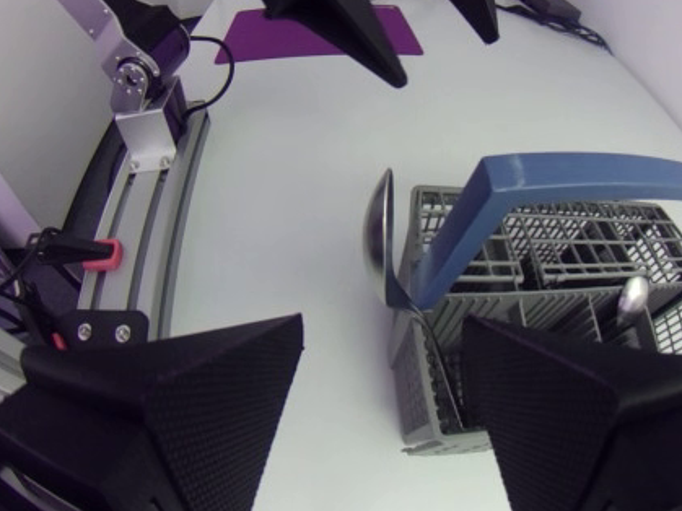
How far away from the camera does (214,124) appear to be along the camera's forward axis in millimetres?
438

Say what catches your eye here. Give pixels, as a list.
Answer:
- spoon (378, 236)

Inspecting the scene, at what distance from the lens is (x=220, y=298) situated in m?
0.312

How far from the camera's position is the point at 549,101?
48.9 centimetres

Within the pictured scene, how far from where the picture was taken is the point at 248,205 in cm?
36.7

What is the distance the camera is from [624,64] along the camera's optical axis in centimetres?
62.1

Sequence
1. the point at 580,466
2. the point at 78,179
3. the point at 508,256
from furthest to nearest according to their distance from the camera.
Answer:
the point at 78,179, the point at 508,256, the point at 580,466

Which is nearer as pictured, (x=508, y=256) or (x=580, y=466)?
(x=580, y=466)

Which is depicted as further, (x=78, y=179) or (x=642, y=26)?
(x=78, y=179)

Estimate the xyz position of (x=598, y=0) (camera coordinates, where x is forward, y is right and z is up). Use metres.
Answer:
(0.631, 0.671, 0.680)

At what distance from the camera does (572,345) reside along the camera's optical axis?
0.063 meters

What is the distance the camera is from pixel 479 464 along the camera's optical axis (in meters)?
0.236

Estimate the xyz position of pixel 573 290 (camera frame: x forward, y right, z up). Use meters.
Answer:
(0.186, 0.135, -0.023)

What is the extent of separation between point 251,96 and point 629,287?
1.592 feet

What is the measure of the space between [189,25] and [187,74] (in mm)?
2319

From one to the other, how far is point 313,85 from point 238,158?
0.561 feet

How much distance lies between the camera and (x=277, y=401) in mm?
97

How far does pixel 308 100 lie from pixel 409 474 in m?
0.444
